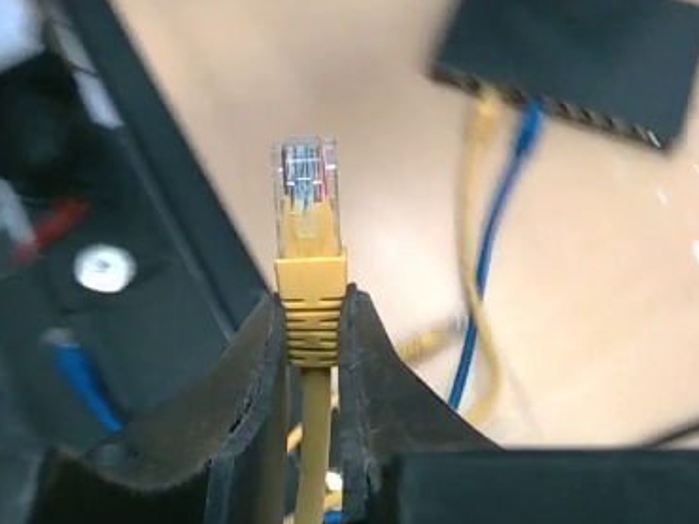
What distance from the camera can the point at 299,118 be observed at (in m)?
0.495

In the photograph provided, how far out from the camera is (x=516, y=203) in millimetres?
468

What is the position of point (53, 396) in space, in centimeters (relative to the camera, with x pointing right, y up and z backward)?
(-17.5, -7.9, -44.4)

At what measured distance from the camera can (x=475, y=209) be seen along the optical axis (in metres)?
0.468

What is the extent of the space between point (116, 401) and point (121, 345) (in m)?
0.033

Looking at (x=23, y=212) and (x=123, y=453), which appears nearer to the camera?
(x=123, y=453)

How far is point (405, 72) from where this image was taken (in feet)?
1.647

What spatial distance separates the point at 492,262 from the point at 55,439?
277mm

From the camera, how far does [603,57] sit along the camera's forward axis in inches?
18.46

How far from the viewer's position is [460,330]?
1.461 feet

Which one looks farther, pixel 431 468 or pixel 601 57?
pixel 601 57

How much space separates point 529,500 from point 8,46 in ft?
1.178

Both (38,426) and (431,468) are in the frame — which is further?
(38,426)

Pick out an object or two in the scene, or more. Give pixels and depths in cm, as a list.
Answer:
- box (577,40): 47.4 cm
- yellow plug (308,220): 13.8 cm

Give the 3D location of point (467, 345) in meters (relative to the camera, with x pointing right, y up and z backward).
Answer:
(0.069, -0.048, -0.441)

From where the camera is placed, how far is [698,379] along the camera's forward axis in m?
0.429

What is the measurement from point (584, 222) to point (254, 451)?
0.417 metres

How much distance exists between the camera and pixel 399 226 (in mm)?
468
